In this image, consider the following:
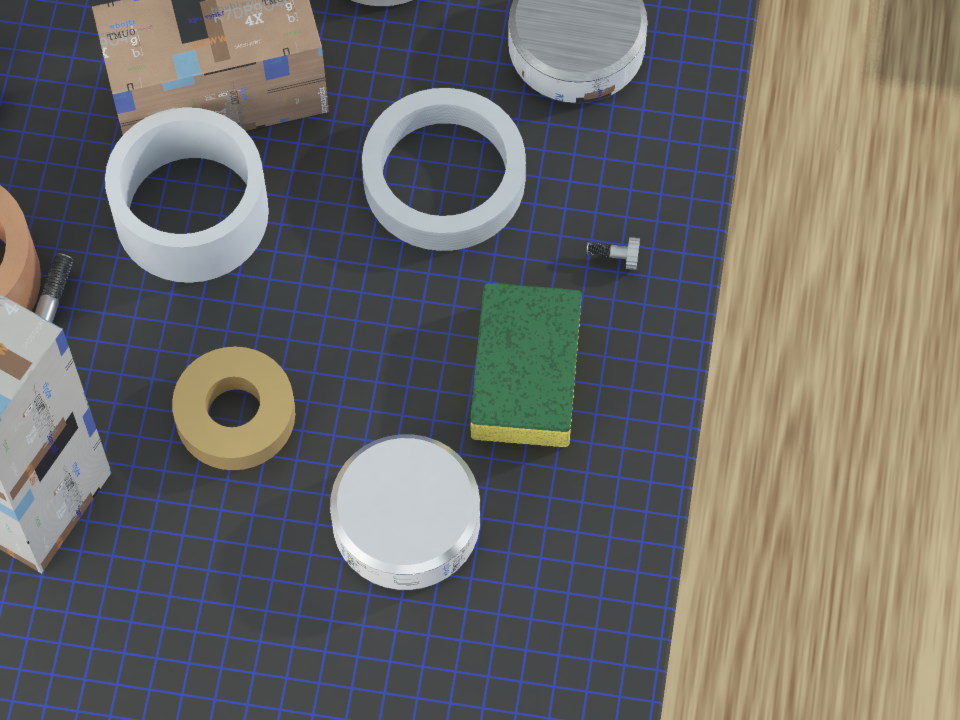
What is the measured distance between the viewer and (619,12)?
67.00 inches

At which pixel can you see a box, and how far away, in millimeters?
(213, 59), 1637 millimeters

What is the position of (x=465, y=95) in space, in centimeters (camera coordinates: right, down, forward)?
(-0.9, -16.1, 169.1)

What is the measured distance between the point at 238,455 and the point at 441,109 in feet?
0.837

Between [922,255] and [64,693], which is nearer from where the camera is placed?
[64,693]

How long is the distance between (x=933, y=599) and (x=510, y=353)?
84.0cm

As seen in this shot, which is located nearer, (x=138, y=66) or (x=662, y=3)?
(x=138, y=66)

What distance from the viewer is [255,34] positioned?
5.393 ft

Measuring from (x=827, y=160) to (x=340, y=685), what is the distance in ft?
3.566

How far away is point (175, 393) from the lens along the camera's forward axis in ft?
5.308

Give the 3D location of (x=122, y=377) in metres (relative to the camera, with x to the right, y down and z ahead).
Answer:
(-0.211, 0.010, 1.643)

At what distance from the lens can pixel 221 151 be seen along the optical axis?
168.4 centimetres

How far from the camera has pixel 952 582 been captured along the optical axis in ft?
7.708

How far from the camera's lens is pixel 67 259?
1656mm

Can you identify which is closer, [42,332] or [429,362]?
[42,332]

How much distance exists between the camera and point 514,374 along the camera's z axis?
1610 millimetres

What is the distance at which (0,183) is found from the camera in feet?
5.561

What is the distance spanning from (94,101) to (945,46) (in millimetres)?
1082
